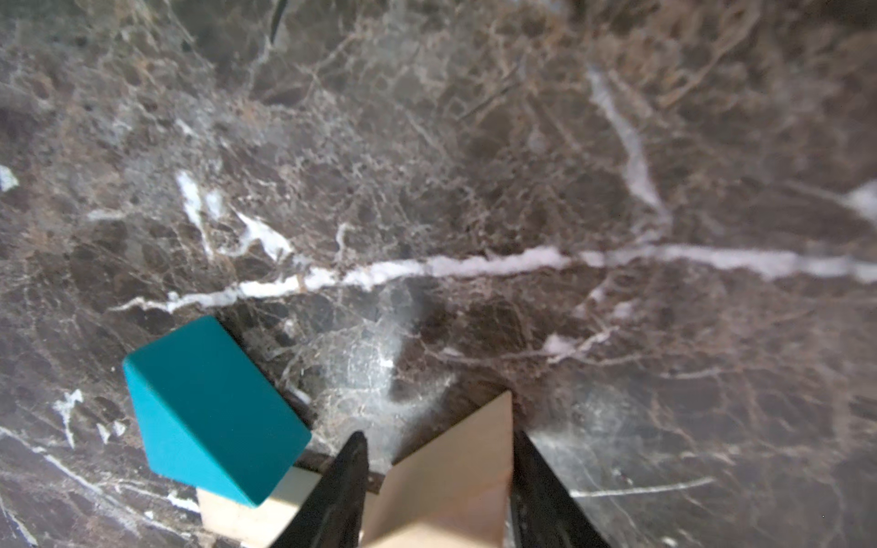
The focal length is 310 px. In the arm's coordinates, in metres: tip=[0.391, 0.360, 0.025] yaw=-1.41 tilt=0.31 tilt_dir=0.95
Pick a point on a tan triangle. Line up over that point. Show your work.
Tan triangle: at (456, 469)
Going straight down, the gripper lands at: (437, 450)
Gap right in the picture ≈ 0.007 m
Gap up in the picture ≈ 0.001 m
Picture right, in the arm's axes = (cos(yaw), sin(yaw)) = (cos(-1.41), sin(-1.41)) = (0.160, -0.987)
Picture up, in the arm's axes = (-sin(yaw), cos(yaw)) = (0.987, 0.160)
Move = gap right × picture right + gap up × picture up = 0.007 × (0.160, -0.987) + 0.001 × (0.987, 0.160) = (0.002, -0.007) m
Goal = tip + move = (0.391, 0.360) + (0.002, -0.007) = (0.393, 0.353) m
Length of the move = √(0.002² + (-0.007)²) = 0.007 m
Lined up already (within 0.02 m)? 0.007 < 0.02, so yes
